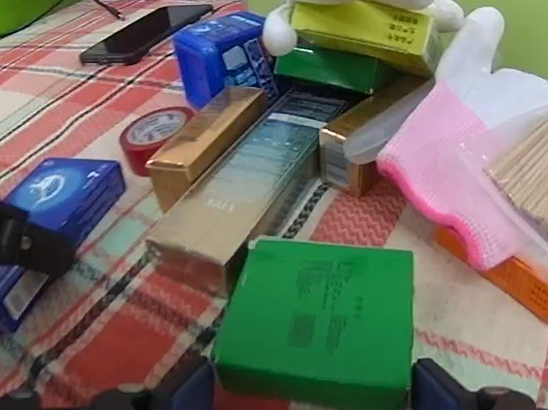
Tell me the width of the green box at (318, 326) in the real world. About 5.3 cm.
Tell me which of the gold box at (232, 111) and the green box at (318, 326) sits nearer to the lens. The green box.
